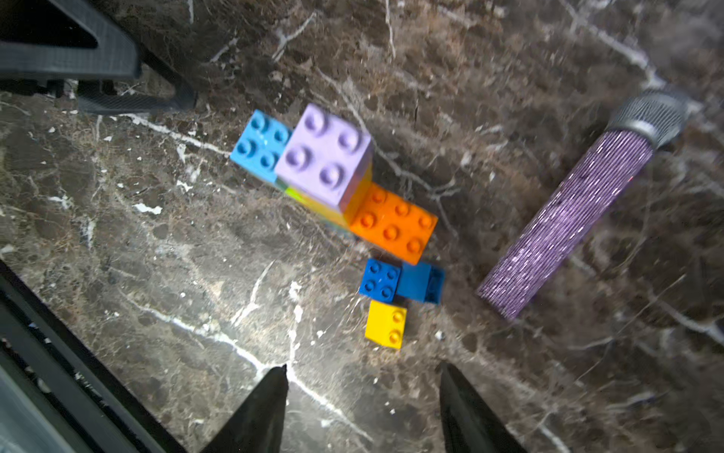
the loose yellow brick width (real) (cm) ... 3.4
